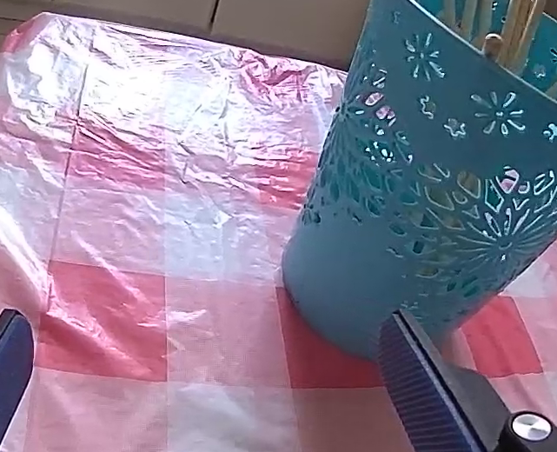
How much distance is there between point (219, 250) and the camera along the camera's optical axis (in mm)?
272

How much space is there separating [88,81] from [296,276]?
0.189 metres

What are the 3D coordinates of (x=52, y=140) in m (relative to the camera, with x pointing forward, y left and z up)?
(0.279, 0.126, 0.047)

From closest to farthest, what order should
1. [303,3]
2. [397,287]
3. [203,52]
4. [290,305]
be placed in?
1. [397,287]
2. [290,305]
3. [203,52]
4. [303,3]

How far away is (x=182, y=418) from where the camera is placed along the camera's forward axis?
0.666 ft

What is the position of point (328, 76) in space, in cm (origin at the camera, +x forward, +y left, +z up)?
(43.2, -4.3, 12.2)

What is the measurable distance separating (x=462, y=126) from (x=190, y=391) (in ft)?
0.478

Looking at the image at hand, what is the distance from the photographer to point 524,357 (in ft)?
0.950

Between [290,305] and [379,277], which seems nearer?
[379,277]

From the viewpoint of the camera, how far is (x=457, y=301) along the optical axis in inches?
8.32

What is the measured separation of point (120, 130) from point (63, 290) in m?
0.119

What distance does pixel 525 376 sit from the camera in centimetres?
27.9

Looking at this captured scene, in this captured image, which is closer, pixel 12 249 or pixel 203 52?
pixel 12 249

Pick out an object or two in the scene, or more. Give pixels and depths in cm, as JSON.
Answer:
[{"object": "blue basket", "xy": [458, 167], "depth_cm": 16.7}, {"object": "tablecloth", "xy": [171, 96], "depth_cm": 34.4}]

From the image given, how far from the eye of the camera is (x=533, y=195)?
0.535ft

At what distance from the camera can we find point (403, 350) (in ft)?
0.364

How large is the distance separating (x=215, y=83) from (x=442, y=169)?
0.238 m

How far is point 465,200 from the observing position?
0.173 m
